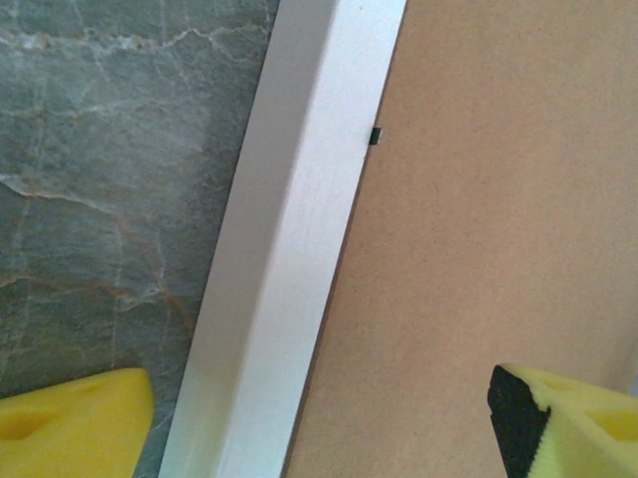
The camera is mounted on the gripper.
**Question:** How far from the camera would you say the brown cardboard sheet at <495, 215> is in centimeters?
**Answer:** approximately 15.5 centimeters

